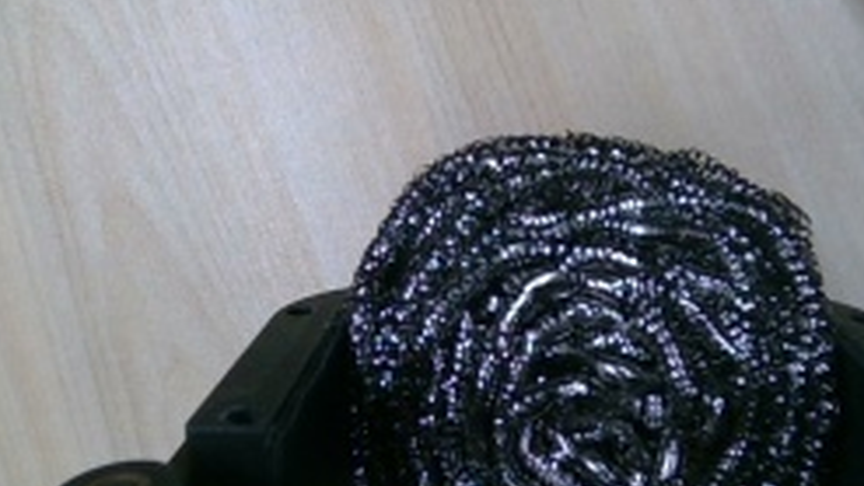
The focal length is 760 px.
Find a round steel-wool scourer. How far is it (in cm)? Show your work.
Location: (596, 407)
Endpoints: (365, 384), (830, 384)
Apparent span = 830 − 365 = 465 px
Physical span ≈ 4.3 cm
Distance = focal length × physical span ÷ apparent span = 760 × 4.3 ÷ 465 = 7.0 cm
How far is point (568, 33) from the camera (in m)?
0.148
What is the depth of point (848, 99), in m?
0.143
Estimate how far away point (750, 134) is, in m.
0.145
